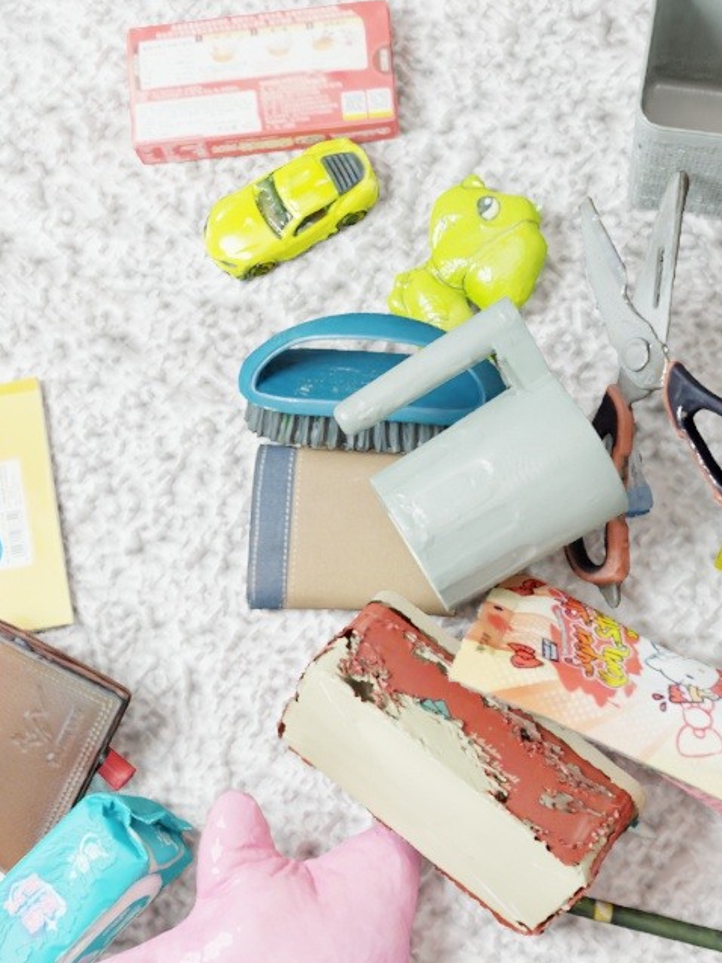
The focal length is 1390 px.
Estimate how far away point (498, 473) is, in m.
0.641
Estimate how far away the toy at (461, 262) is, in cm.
76.2
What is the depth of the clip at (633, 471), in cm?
74.3
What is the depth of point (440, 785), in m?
0.638
